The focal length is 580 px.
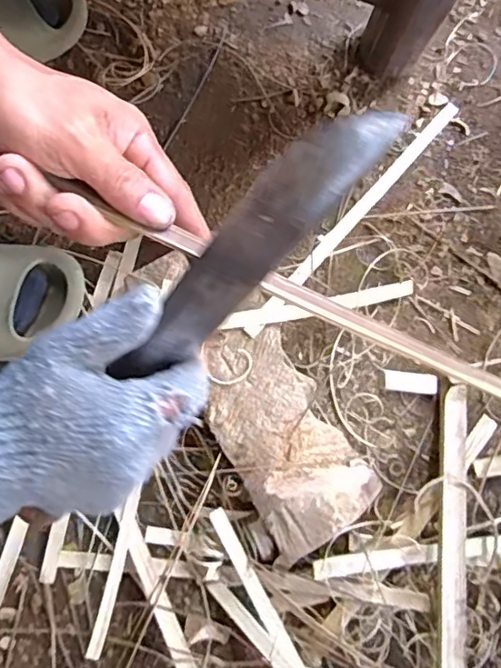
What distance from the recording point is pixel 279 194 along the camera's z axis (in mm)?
252

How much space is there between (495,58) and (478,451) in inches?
16.91

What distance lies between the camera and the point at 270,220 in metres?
0.263

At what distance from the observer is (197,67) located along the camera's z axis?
0.598 m

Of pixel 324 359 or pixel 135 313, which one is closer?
pixel 135 313

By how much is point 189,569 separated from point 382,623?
0.177 metres

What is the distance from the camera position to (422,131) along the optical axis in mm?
615

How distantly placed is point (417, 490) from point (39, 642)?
0.381 m

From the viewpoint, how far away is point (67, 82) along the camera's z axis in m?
0.257

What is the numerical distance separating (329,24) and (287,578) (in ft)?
1.882

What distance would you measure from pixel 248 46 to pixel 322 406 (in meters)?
0.394

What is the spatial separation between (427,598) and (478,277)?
305mm

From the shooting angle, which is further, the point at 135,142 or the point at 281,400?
the point at 281,400

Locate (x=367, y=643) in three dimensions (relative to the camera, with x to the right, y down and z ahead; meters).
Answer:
(0.102, 0.263, 0.568)

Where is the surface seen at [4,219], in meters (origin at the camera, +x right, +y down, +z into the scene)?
(-0.260, -0.124, 0.587)

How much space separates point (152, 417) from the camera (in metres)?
0.303

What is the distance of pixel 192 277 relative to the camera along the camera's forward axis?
0.954 feet

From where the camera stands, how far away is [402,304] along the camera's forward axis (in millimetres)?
600

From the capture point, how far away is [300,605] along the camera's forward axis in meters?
0.576

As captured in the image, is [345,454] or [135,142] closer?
[135,142]

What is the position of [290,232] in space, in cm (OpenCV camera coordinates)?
(1.9, -5.0, 27.0)
